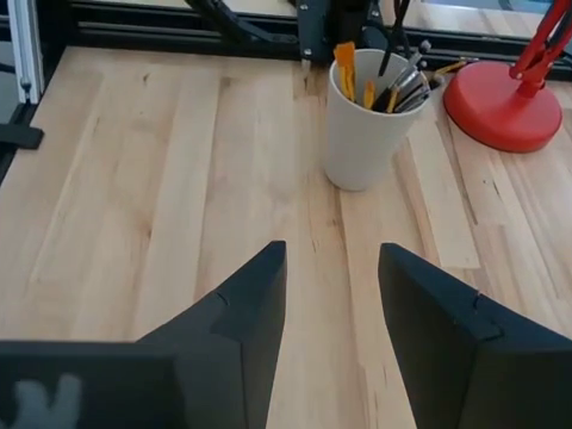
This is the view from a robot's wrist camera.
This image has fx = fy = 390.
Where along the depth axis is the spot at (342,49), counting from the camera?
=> The spot at (342,49) sits about 259mm away.
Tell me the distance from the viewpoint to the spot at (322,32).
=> 518mm, roughly.
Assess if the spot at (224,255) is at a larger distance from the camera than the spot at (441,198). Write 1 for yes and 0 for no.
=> 0
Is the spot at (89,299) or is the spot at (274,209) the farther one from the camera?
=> I'd go with the spot at (274,209).
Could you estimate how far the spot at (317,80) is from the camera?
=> Estimated at 505mm.
